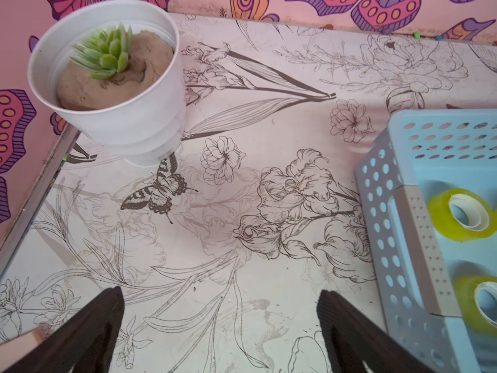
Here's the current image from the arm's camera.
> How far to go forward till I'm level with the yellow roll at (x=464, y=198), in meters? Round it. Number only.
0.13
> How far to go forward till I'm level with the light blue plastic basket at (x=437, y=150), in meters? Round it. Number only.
0.15
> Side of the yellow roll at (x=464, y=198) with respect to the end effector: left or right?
right
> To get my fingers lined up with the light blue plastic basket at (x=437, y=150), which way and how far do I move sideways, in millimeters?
225 to the right
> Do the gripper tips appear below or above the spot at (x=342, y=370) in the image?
above
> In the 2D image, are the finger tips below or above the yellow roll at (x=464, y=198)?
below
